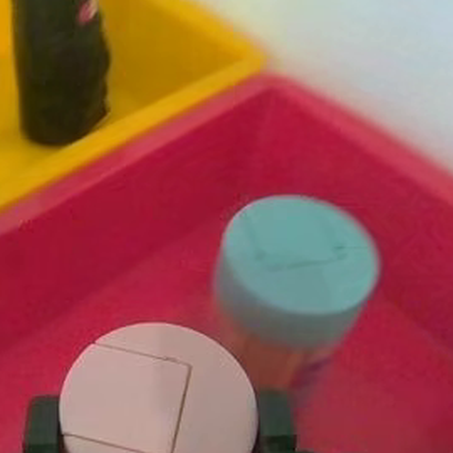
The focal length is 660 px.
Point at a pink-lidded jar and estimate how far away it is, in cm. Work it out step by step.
Position in the image: (156, 403)
Edges: (64, 446), (255, 431)
Apparent size = √((255 − 64)² + (446 − 431)²) = 192 px
Actual size ≈ 4.2 cm
Depth = focal length × actual size ÷ apparent size = 660 × 4.2 ÷ 192 = 14.4 cm
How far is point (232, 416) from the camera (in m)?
0.145
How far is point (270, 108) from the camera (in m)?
0.286
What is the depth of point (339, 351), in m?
0.278
